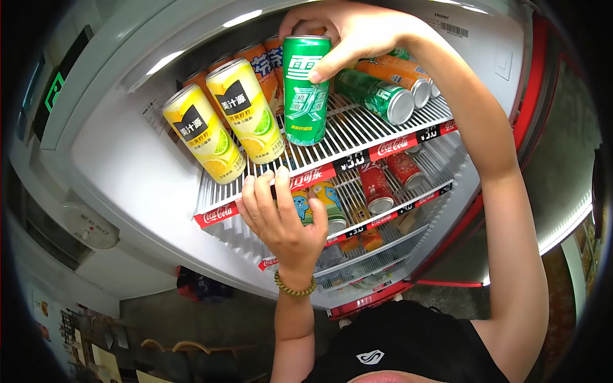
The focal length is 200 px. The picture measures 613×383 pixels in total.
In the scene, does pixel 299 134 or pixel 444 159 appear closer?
pixel 299 134

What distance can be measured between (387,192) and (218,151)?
316mm

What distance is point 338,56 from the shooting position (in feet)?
0.503

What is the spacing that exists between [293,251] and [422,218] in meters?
0.571

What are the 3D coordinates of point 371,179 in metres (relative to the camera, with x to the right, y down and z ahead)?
(0.135, -0.031, 0.398)

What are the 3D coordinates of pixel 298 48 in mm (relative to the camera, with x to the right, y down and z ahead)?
(-9, -152, 164)

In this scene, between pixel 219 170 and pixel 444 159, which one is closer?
pixel 219 170

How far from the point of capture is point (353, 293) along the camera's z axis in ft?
3.598

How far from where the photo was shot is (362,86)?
252 mm

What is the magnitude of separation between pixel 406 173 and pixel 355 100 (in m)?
0.206

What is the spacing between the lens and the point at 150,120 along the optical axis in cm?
19.5

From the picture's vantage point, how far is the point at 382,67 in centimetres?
27.3

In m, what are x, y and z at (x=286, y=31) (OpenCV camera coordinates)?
(-0.024, -0.186, 0.167)

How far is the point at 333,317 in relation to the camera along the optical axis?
3.561ft

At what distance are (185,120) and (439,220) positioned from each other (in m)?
0.705

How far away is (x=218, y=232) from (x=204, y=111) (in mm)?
187

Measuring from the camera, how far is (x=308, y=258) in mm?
266

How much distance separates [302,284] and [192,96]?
0.984 ft

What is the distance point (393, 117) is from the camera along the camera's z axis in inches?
9.09

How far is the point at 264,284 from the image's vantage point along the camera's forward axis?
384mm
